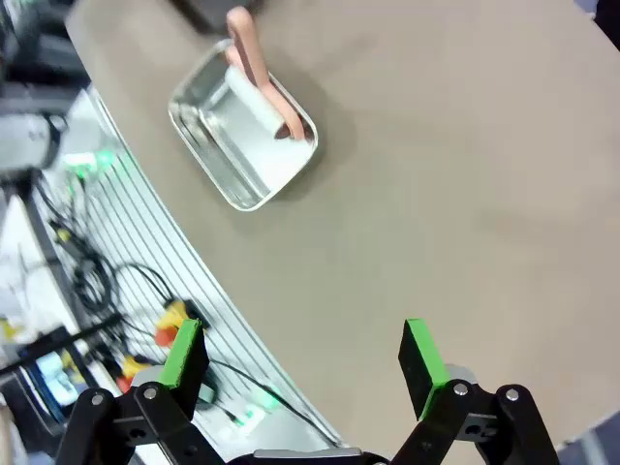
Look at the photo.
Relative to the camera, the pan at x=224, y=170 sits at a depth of 16.0 inches.
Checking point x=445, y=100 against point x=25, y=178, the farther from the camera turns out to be point x=25, y=178.
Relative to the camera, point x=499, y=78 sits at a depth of 12.3 inches.
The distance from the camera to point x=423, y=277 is 14.6 inches.
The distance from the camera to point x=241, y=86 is 14.3 inches.
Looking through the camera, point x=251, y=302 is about 17.6 inches away.
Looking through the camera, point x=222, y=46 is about 14.0 inches away.
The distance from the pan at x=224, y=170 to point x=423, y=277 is 10.3 inches.
